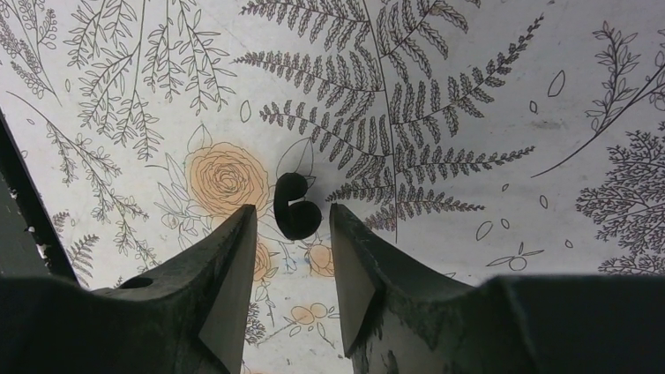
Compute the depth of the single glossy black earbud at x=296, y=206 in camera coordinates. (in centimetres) About 16 centimetres
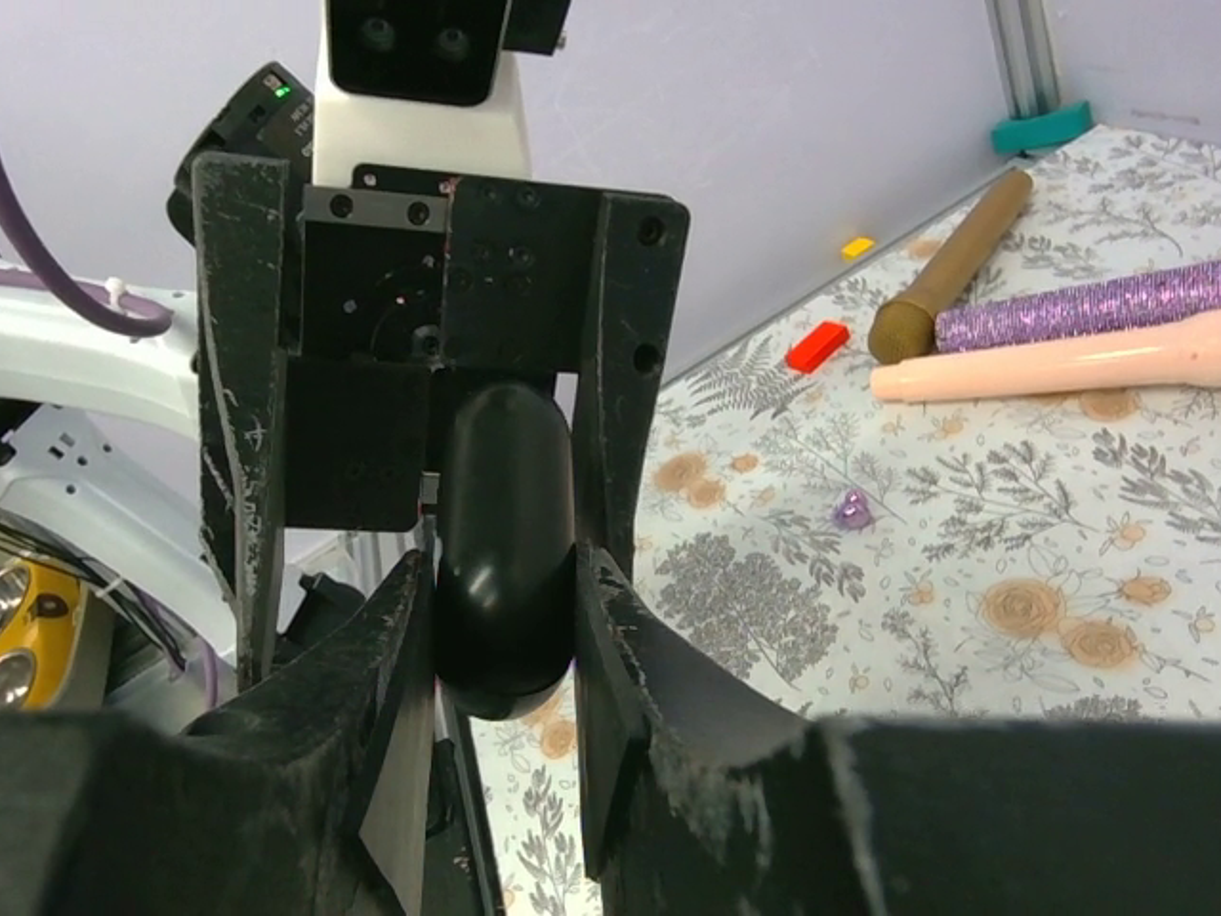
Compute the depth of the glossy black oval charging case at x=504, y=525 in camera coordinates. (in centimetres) About 14 centimetres
